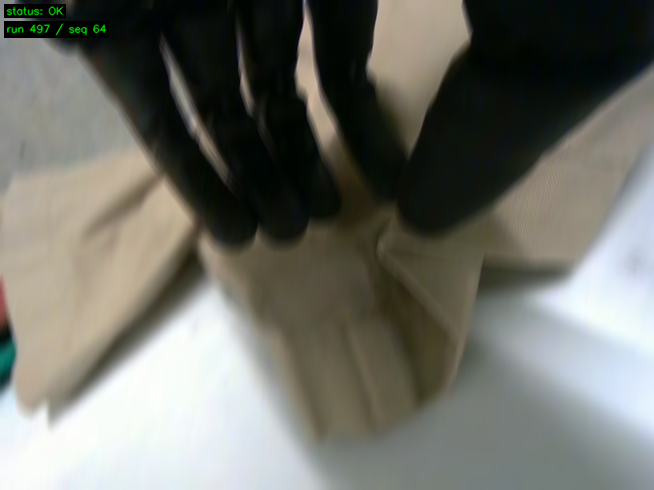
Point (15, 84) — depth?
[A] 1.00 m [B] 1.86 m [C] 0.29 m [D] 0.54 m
D
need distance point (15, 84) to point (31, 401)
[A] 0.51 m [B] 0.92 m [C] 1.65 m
A
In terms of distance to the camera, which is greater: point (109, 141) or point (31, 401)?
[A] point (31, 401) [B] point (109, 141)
B
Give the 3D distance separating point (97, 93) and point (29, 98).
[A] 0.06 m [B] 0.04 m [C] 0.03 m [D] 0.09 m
D
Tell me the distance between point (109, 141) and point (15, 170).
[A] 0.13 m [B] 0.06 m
A
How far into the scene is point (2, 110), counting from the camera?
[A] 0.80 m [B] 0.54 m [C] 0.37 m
B
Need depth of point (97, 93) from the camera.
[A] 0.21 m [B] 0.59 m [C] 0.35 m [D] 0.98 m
B
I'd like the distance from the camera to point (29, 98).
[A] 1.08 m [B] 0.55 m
B
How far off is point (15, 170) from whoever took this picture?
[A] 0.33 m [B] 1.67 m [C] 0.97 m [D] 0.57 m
D
